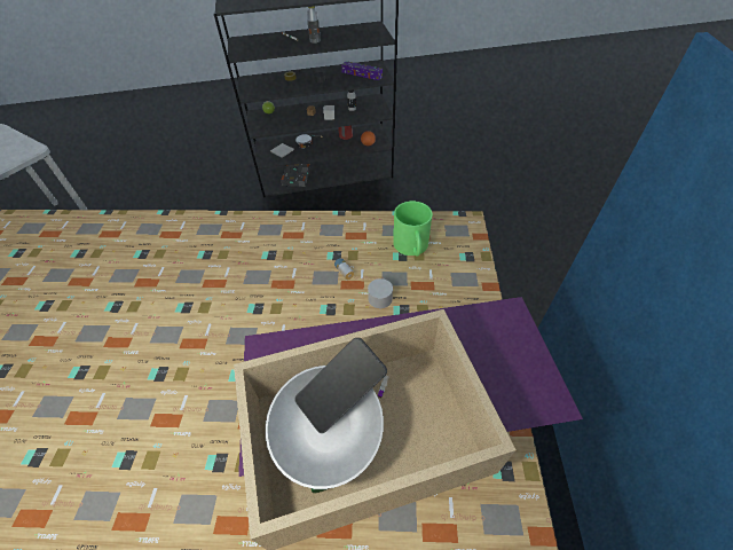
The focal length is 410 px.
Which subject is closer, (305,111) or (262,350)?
(262,350)

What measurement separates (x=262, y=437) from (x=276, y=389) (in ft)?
0.283

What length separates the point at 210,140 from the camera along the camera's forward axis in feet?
8.524

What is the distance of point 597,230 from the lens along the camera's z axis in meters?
1.119

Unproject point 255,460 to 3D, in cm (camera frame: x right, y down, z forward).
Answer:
(-16.5, 27.6, 61.3)

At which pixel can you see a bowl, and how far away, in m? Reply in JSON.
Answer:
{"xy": [328, 448], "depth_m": 0.654}

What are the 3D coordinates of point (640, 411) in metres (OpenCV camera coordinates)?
(0.616, 0.307, 0.923)

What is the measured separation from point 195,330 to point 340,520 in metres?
0.493

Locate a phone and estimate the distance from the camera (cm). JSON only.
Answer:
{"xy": [340, 384], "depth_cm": 65.2}

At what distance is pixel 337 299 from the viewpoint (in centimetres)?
92.4

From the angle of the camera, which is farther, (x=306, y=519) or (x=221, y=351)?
(x=221, y=351)

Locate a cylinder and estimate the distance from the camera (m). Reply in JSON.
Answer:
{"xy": [380, 293], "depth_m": 0.884}

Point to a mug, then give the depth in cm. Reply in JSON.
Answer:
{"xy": [411, 234], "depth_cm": 95.0}

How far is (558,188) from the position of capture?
2.208 m

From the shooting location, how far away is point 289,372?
0.736 metres

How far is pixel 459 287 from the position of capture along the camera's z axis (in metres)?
0.939

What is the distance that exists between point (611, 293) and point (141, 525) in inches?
43.77

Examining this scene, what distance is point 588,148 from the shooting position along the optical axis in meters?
2.442

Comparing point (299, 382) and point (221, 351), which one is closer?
point (299, 382)

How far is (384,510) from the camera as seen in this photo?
2.098 ft

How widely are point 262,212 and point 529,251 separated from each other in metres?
1.313
